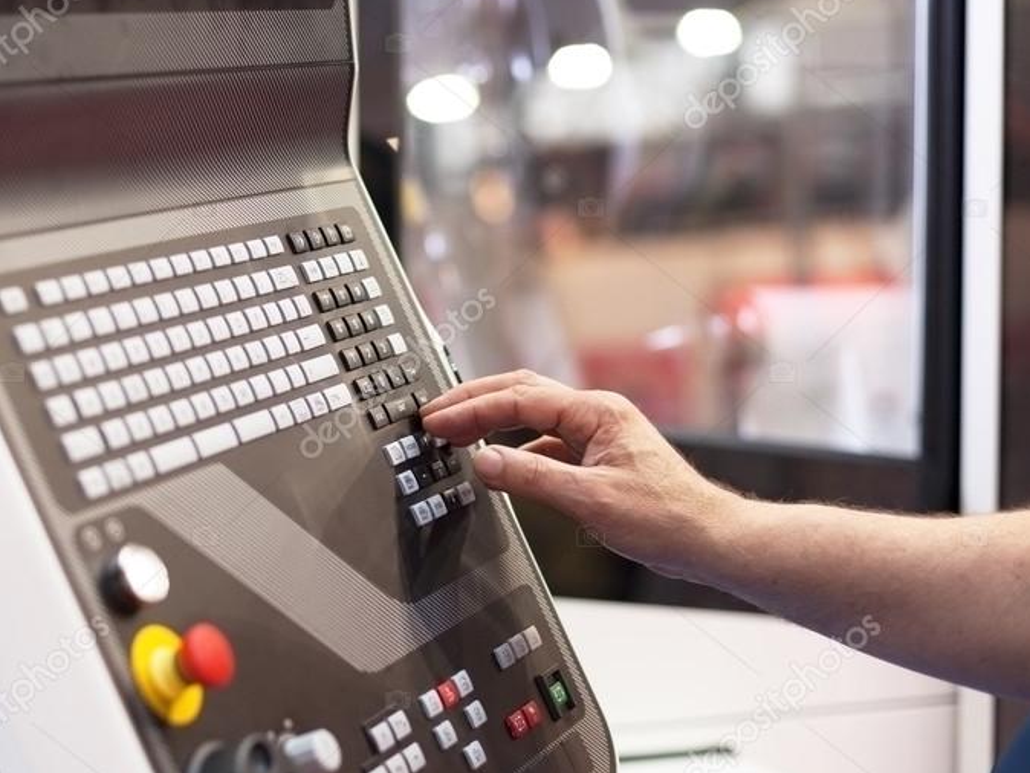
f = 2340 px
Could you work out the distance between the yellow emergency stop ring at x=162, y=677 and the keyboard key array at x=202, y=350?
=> 0.21 m
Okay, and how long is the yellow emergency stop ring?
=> 0.05 m
